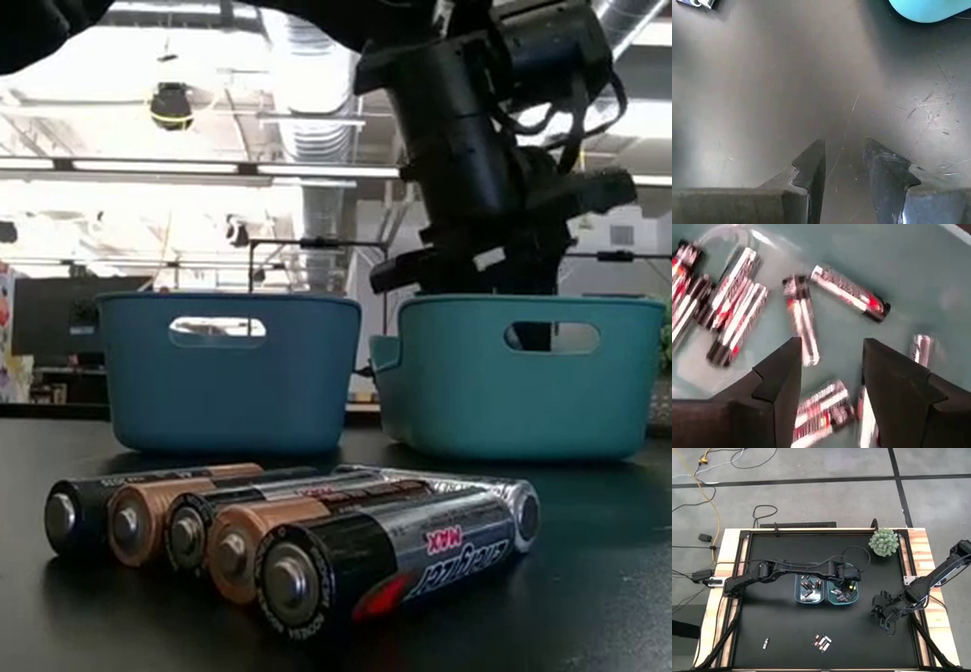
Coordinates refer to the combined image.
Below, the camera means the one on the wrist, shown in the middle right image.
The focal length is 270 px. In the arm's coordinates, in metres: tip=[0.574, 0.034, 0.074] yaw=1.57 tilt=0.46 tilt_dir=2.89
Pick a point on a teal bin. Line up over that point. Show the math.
Teal bin: at (937, 262)
Going straight down, the gripper lands at: (817, 347)
Gap right in the image ≈ 0.041 m
Gap up in the image ≈ 0.035 m
Image right, in the arm's axes = (cos(yaw), sin(yaw)) = (cos(1.57), sin(1.57)) = (0.001, 1.000)
Image up, in the arm's axes = (-sin(yaw), cos(yaw)) = (-1.000, 0.001)
Move = gap right · image right + gap up · image up = 0.041 · (0.001, 1.000) + 0.035 · (-1.000, 0.001) = (-0.035, 0.041) m
Target = tip + move = (0.574, 0.034) + (-0.035, 0.041) = (0.539, 0.075) m
Length of the move = √((-0.035)² + 0.041²) = 0.054 m
Lined up before the move (within 0.02 m)? 0.054 ≥ 0.02, so no
